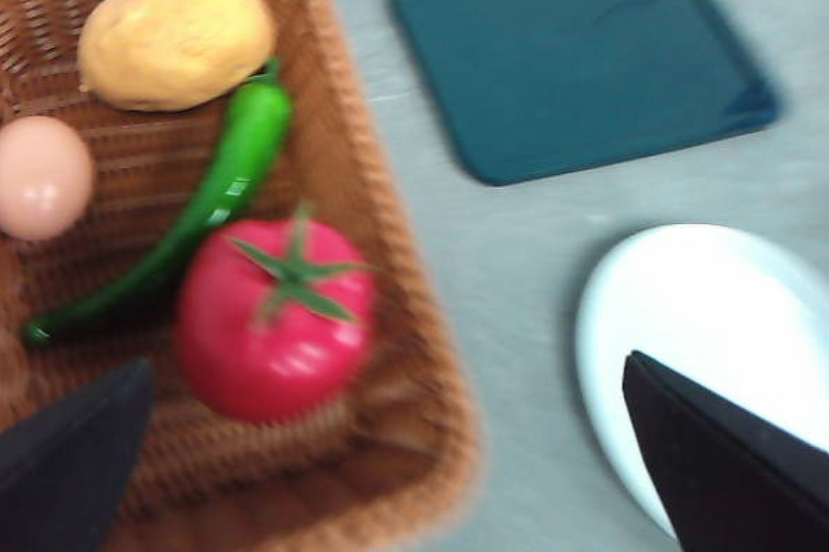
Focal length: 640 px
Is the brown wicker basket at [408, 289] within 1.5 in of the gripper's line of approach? No
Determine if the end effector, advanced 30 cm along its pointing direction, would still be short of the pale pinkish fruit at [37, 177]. No
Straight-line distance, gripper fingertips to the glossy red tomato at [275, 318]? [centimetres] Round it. Close to 12 cm.
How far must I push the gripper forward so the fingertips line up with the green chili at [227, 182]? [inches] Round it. Something like 7 in.
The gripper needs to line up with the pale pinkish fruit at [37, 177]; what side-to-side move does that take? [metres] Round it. Best guess: 0.15 m left.
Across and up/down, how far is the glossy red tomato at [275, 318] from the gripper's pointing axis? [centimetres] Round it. It's 4 cm left and 4 cm down in the gripper's frame.
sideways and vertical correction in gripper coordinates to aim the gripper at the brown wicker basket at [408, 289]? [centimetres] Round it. It's 1 cm right and 5 cm down.
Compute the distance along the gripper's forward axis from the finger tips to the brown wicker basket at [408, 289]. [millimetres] Approximately 138 mm.
